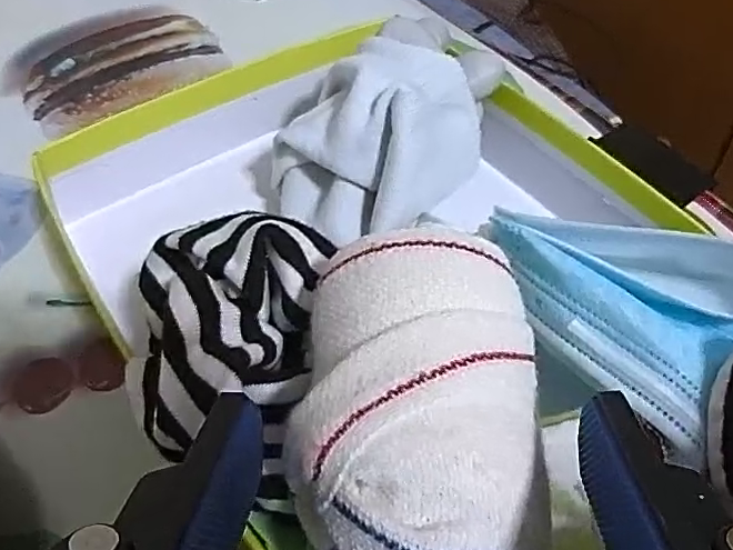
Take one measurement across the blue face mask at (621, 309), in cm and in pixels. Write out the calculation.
Actual span ~ 4.5 cm
Opposite edges: (587, 398), (653, 229)
Apparent span = sqrt((653 - 587)**2 + (398 - 229)**2) = 181 px
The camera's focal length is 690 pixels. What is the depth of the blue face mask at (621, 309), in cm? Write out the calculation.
Distance = focal length * actual span / apparent span = 690 * 4.5 / 181 = 17.2 cm
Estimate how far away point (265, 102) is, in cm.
24.0
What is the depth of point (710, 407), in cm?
13.8
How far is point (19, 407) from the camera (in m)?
0.17
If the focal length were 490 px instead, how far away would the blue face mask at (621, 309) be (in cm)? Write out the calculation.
Distance = focal length * actual span / apparent span = 490 * 4.5 / 181 = 12.2 cm
